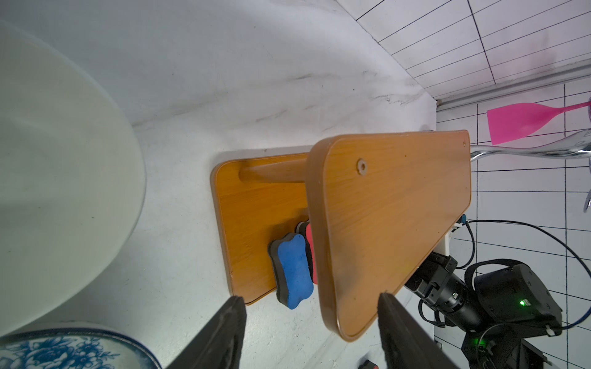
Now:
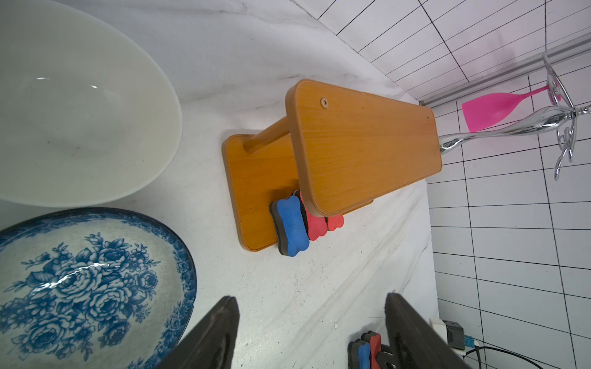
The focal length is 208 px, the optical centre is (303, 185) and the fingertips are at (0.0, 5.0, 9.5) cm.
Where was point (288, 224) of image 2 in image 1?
[290, 271]
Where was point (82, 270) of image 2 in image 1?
out of view
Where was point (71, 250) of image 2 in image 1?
out of view
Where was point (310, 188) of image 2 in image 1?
[336, 302]
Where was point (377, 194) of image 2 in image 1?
[409, 272]
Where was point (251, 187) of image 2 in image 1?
[246, 227]
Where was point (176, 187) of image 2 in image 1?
[147, 236]
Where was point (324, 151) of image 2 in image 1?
[356, 242]
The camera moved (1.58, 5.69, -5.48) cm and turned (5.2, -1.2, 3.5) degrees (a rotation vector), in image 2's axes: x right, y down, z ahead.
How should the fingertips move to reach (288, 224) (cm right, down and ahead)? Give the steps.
Match in image 1: (290, 271)
Lens distortion: small
Corrected for the turn = (290, 271) rotated by (-5.2, 1.2, -3.5) degrees = (300, 294)
Shift in y = 294 - 224 = 70 px
Pixels from centre = 294 - 185 = 109 px
Depth = (focal length * move down - pixels from centre * move ahead) / shift = (208 * 5.69 - 109 * (-5.48)) / 70 = (1183.52 - (-597.32)) / 70 = 1780.84 / 70 = 25.4 cm
Right of the camera: about -1.9 cm
Down from the camera: about 4.5 cm
Offset = (right, down, depth) - fingertips = (-1.9, 4.5, 25.4) - (0.0, 5.0, 9.5) = (-1.9, -0.5, 15.9) cm
Between the fingers? no
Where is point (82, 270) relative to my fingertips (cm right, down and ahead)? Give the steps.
Match in image 1: out of view, so can't triangulate
Estimated depth: about 15.5 cm
Right of the camera: about -16.6 cm
Down from the camera: about 5.9 cm
Offset = (right, down, depth) - fingertips = (-16.6, 5.9, 15.5) - (0.0, 5.0, 9.5) = (-16.6, 0.9, 6.0) cm
Between the fingers? no
